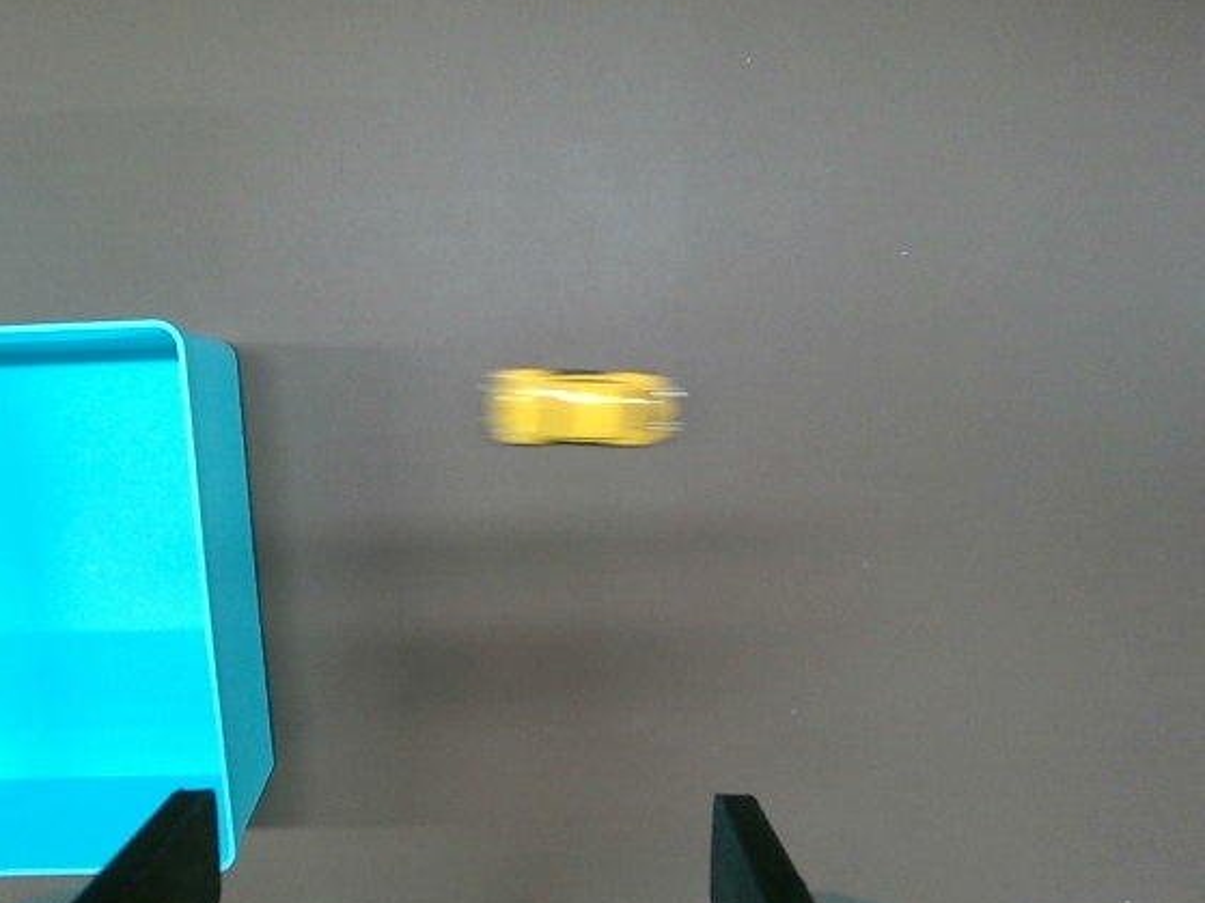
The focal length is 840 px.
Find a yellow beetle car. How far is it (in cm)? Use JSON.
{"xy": [608, 408], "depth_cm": 52.0}
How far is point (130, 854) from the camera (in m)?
0.125
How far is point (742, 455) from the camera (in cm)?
53.4
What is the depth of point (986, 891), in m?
0.580
